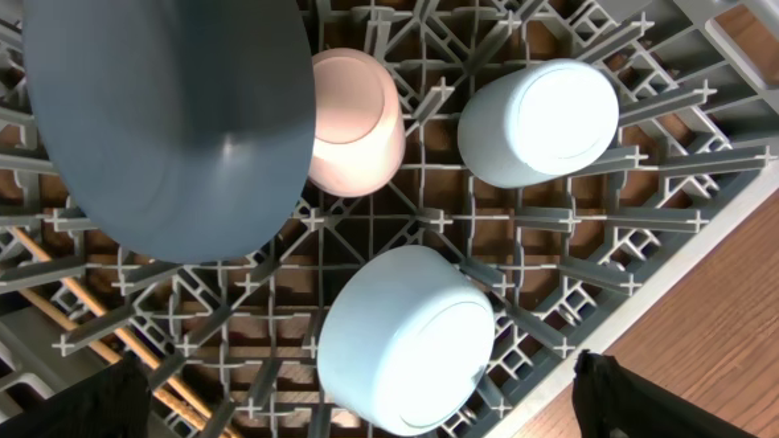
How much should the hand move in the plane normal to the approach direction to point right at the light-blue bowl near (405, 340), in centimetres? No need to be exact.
3 cm to the right / 7 cm down

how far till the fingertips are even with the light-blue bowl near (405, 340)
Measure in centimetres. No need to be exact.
approximately 11 cm

